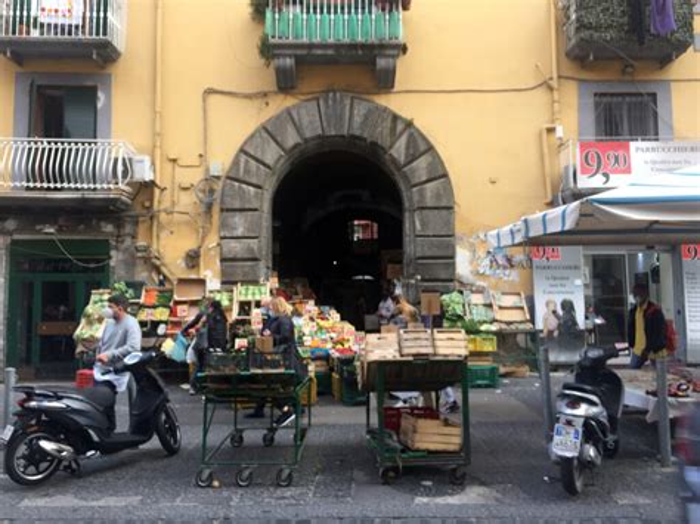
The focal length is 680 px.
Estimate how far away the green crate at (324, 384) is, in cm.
1053.9
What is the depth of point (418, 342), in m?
5.824
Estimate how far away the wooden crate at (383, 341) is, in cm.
594.1
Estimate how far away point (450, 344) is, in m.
5.848
